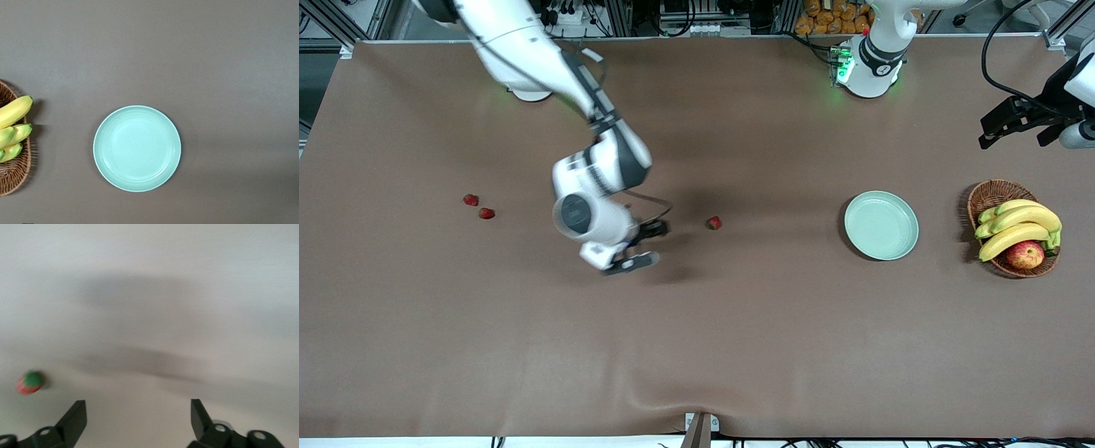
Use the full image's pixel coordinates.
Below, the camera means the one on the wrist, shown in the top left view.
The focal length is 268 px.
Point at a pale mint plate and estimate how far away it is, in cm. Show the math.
Location: (137, 149)
Endpoints: (92, 148), (181, 148)
Size in pixels = 181 − 92 = 89 px
Physical size ≈ 20.2 cm
Distance from the camera = focal length × physical size ÷ size in pixels = 268 × 20.2 ÷ 89 = 60.8 cm
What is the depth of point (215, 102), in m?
0.610
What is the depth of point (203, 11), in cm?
58.4
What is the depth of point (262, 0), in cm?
57.7
